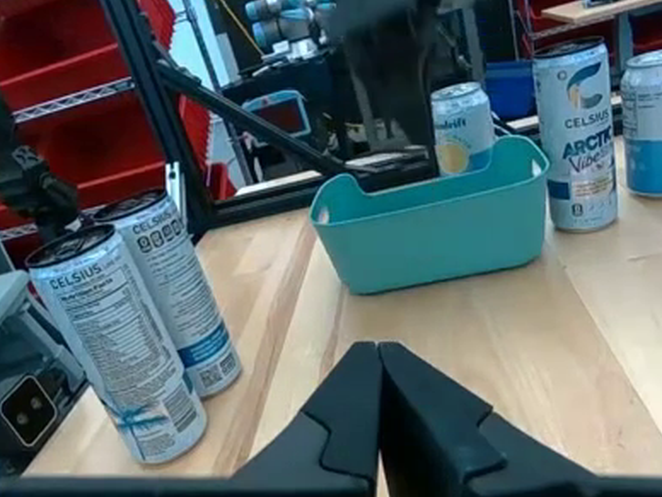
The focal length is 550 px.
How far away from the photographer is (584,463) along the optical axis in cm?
28.0

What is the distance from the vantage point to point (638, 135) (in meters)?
0.499

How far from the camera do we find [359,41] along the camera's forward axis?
0.374 metres

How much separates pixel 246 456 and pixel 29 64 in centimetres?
194.0

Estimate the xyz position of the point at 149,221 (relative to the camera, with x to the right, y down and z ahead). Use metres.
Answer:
(-0.120, -0.018, 0.363)

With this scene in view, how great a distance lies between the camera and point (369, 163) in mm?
819

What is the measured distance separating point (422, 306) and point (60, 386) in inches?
12.53

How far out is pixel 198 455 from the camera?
36.5cm

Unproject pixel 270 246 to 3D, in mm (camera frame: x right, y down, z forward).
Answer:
(-75, -1, 683)

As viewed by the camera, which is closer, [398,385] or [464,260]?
[398,385]

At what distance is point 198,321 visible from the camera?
15.82 inches

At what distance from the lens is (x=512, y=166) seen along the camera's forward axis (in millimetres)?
546

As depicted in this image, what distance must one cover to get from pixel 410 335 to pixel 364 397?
35.5 centimetres

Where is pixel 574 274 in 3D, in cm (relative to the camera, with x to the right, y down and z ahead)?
(19.4, 2.1, 44.2)

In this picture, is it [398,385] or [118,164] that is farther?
[118,164]

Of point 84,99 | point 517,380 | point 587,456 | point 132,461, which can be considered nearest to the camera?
point 587,456

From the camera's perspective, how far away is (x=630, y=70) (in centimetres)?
48.9

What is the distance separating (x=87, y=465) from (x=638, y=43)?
12.059ft

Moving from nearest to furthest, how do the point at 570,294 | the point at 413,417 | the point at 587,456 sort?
the point at 413,417 < the point at 587,456 < the point at 570,294

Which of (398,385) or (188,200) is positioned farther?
(188,200)

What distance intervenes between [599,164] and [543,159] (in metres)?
0.051

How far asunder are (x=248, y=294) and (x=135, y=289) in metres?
0.245

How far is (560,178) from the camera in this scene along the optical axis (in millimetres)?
485
